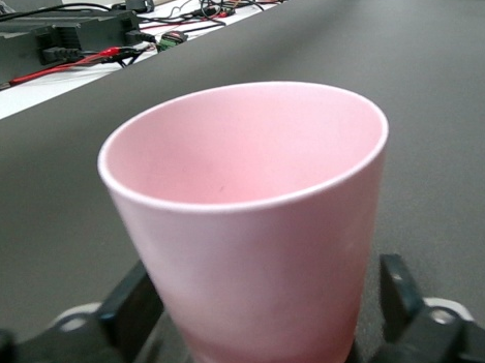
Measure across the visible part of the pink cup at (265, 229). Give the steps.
Real size ≈ 6.1 cm
Edges: (127, 229), (372, 229)
Size in pixels = 372 - 127 = 245 px
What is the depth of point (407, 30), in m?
0.606
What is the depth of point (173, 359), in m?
0.138
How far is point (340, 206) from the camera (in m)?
0.088
